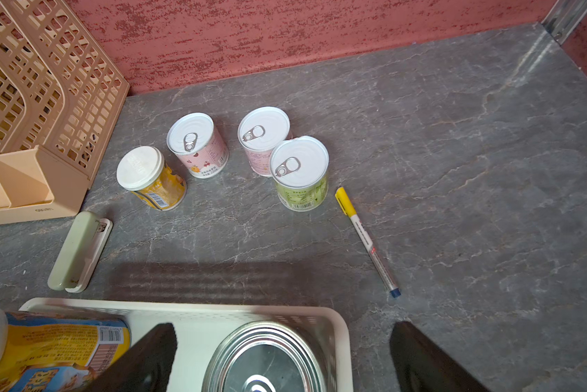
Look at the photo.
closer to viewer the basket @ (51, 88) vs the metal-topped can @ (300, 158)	The metal-topped can
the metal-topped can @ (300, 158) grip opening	0.07 m
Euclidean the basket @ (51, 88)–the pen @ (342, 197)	0.58 m
